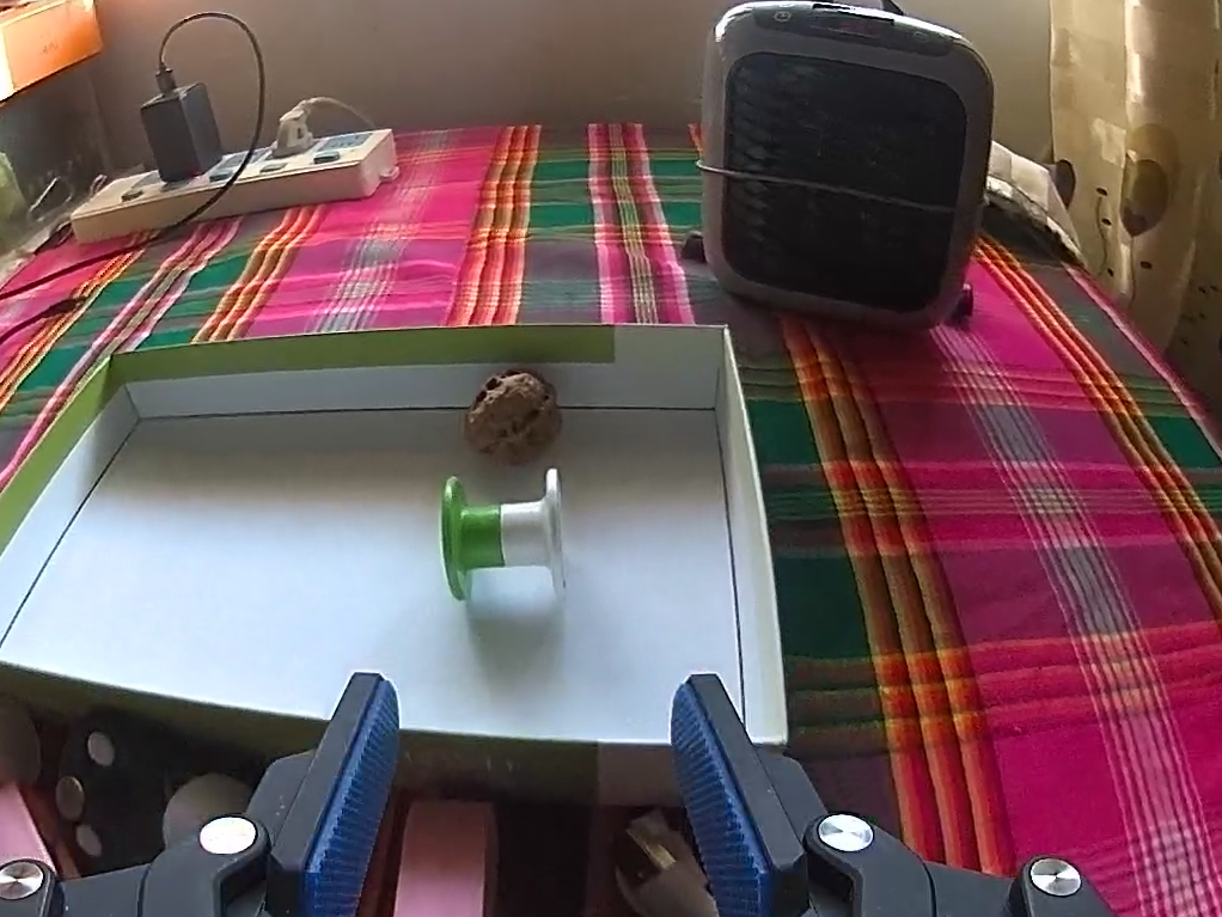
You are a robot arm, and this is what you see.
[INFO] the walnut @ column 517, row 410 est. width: 1.1 inches.
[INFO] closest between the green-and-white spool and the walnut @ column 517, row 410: The green-and-white spool.
